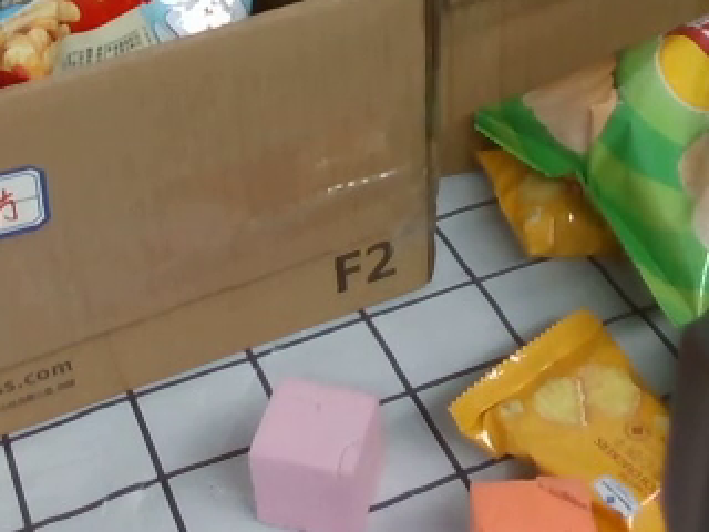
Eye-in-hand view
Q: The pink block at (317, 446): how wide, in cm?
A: About 4.5 centimeters.
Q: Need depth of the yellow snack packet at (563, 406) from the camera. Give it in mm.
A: I'd say 452 millimeters.
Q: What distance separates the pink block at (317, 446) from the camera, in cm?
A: Its depth is about 44.3 centimeters.
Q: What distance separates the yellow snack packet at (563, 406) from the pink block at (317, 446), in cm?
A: That's roughly 8.4 centimeters.
